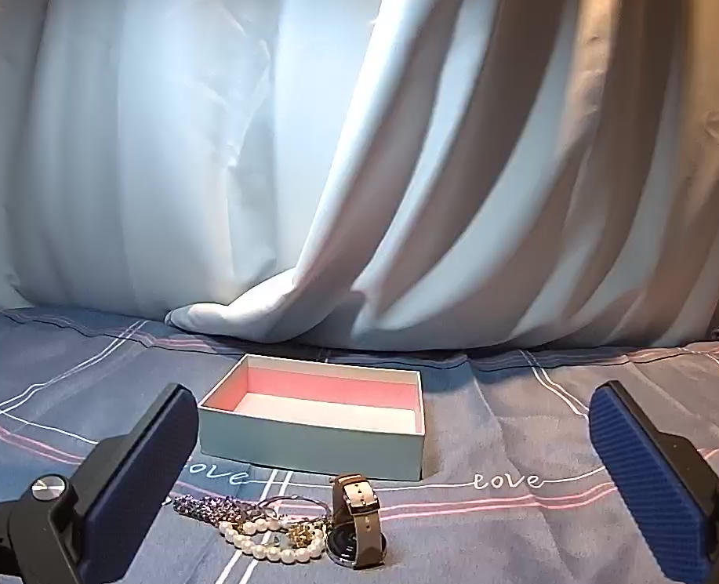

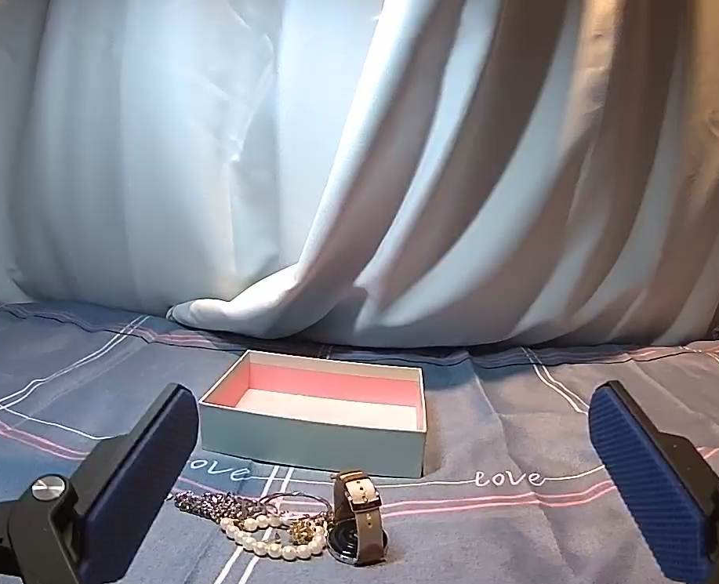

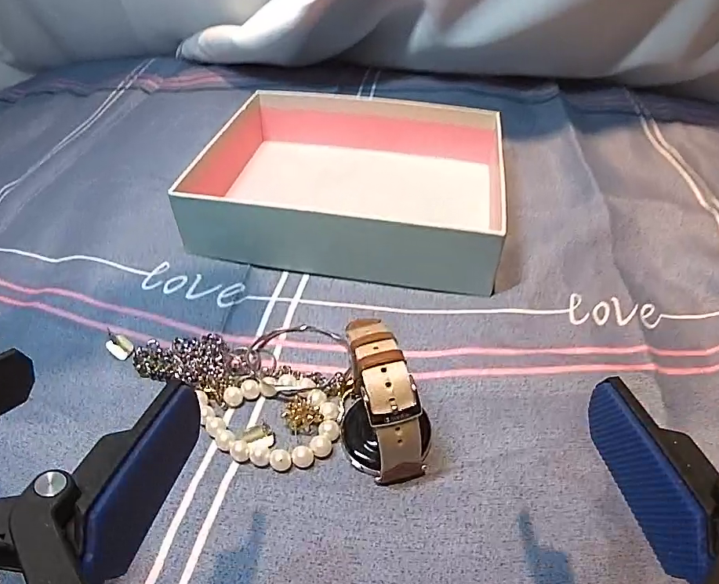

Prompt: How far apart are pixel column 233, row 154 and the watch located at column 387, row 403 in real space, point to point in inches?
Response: approximately 10.1 inches

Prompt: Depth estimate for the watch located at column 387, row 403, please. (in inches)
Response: approximately 6.7 inches

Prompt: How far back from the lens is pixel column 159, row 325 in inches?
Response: approximately 10.3 inches

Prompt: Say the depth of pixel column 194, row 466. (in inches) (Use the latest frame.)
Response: approximately 7.9 inches

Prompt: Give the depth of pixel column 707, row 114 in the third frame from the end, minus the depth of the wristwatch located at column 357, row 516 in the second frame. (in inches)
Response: 12.6 inches

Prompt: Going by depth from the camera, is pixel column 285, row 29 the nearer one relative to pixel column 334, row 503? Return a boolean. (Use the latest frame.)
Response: false

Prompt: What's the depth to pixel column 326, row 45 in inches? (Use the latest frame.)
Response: approximately 17.7 inches

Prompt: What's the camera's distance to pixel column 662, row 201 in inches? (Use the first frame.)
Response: approximately 25.0 inches

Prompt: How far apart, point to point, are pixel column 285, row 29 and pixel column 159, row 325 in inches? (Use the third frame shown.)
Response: approximately 11.2 inches

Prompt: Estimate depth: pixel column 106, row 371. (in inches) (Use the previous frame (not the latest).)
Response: approximately 21.5 inches

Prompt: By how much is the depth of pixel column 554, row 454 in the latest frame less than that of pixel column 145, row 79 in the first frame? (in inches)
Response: 14.5 inches

